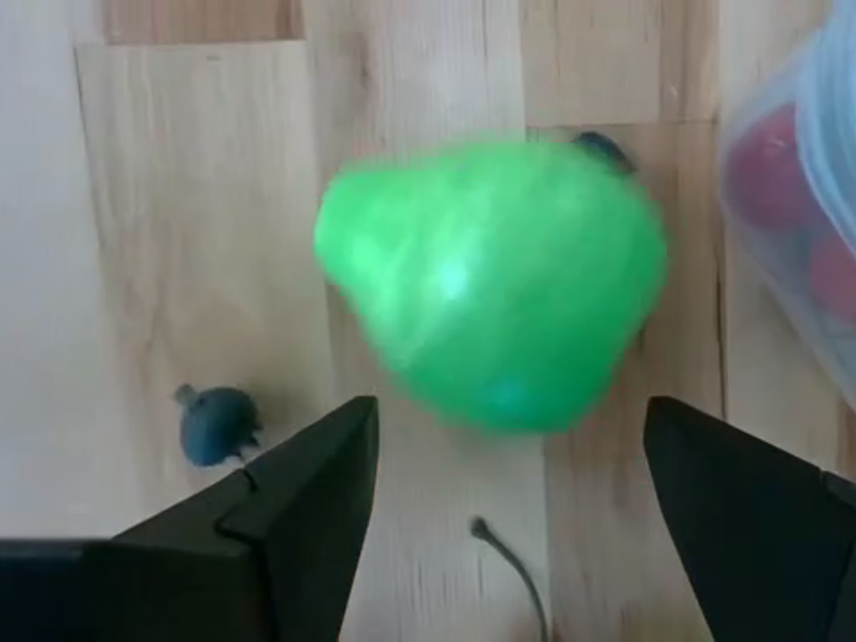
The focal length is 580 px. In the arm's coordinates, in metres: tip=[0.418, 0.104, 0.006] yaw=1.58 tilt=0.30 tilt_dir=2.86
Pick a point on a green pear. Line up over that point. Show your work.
Green pear: at (494, 284)
Where the gripper would land: (513, 411)
Error right in the picture ≈ -0.008 m
Error up in the picture ≈ 0.027 m
Picture right, in the arm's axes = (cos(yaw), sin(yaw)) = (cos(1.58), sin(1.58)) = (-0.009, 1.000)
Picture up, in the arm's axes = (-sin(yaw), cos(yaw)) = (-1.000, -0.009)
Move = error right × picture right + error up × picture up = -0.008 × (-0.009, 1.000) + 0.027 × (-1.000, -0.009) = (-0.027, -0.008) m
Target = tip + move = (0.418, 0.104) + (-0.027, -0.008) = (0.391, 0.096) m
Length of the move = √((-0.027)² + (-0.008)²) = 0.028 m
Already lined up (within 0.02 m)? 0.028 ≥ 0.02, so no
